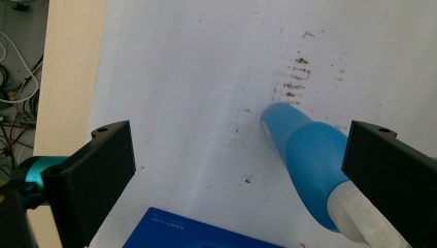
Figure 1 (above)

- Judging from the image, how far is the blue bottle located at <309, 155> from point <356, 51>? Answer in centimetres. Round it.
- ~21 centimeters.
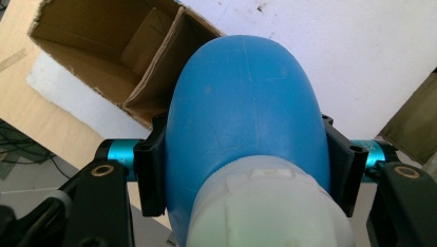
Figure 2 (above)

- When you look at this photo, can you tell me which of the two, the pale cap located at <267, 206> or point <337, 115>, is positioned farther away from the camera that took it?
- Point <337, 115>.
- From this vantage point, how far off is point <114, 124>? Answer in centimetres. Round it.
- ~38 centimeters.
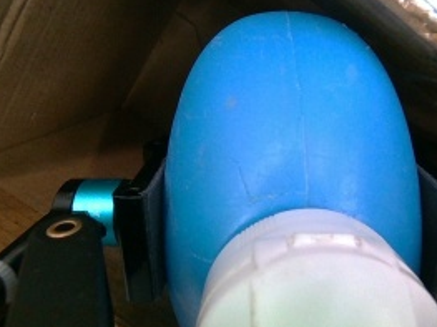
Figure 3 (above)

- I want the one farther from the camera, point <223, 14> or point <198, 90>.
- Point <223, 14>.
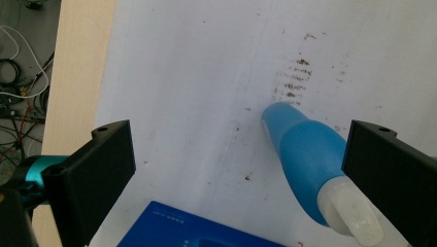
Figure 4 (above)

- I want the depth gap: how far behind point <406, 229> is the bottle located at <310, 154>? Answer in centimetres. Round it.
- ~9 centimeters.
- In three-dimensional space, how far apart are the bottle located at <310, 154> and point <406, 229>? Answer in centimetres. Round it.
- ~9 centimeters.
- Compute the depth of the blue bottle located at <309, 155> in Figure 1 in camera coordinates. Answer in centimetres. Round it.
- ~15 centimeters.
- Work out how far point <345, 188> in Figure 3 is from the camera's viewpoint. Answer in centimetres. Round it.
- ~7 centimeters.
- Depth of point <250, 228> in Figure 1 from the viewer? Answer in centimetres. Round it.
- ~34 centimeters.
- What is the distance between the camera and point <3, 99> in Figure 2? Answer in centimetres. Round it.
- ~40 centimeters.
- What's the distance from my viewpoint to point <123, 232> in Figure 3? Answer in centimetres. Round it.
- ~8 centimeters.
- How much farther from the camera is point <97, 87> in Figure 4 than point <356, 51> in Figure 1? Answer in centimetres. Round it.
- 5 centimeters.
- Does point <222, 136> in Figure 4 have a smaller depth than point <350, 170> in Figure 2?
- Nope.
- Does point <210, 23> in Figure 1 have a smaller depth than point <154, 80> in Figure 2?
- Nope.
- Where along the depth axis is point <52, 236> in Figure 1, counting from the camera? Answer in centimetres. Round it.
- ~39 centimeters.
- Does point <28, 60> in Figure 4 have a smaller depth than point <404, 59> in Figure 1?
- Nope.
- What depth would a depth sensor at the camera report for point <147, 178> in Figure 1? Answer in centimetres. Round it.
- ~34 centimeters.
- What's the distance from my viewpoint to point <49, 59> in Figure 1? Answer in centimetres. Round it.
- ~33 centimeters.
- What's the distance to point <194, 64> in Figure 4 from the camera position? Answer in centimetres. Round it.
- ~31 centimeters.
